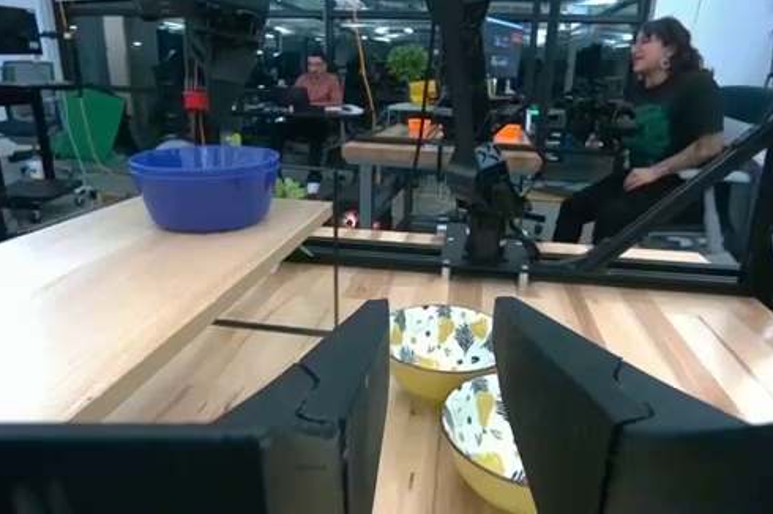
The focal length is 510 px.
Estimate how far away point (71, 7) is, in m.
3.908
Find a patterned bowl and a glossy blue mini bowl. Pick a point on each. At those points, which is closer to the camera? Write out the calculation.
Patterned bowl: at (439, 333), depth ≈ 49.7 cm
Glossy blue mini bowl: at (204, 196), depth ≈ 38.3 cm
Compare the depths: 38.3 < 49.7
Closer: glossy blue mini bowl
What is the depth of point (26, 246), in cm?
35.9
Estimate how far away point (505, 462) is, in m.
0.365
